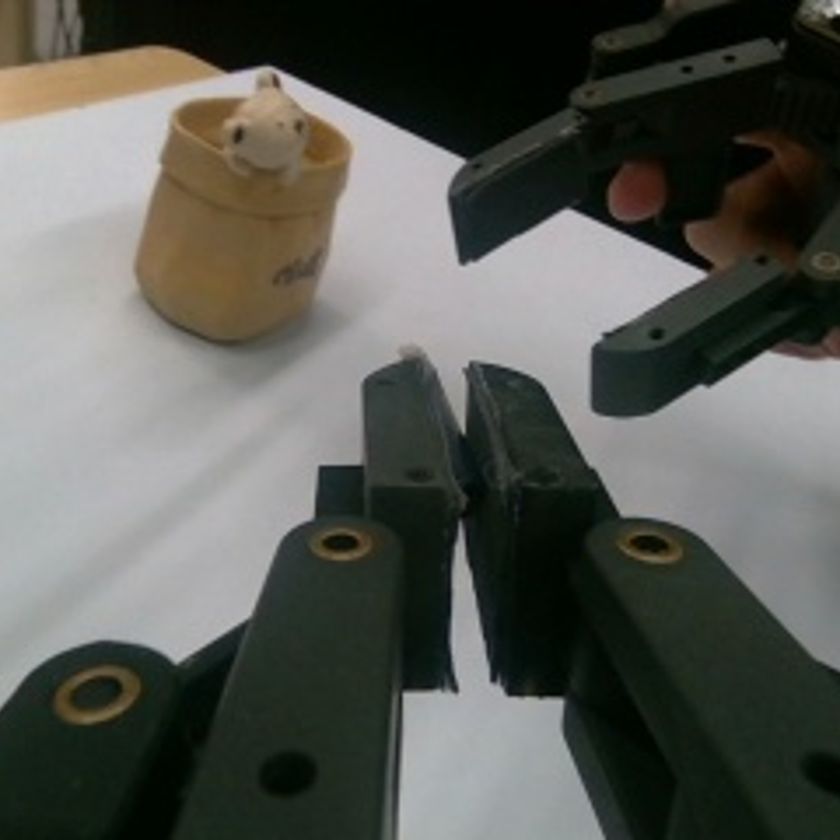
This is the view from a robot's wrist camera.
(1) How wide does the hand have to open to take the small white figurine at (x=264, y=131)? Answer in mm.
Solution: Approximately 26mm
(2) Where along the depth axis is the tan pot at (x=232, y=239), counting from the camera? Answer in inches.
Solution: Approximately 11.3in
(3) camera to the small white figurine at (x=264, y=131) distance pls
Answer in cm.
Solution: Approximately 25.6cm
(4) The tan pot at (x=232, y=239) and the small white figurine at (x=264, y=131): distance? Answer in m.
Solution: Approximately 0.045m
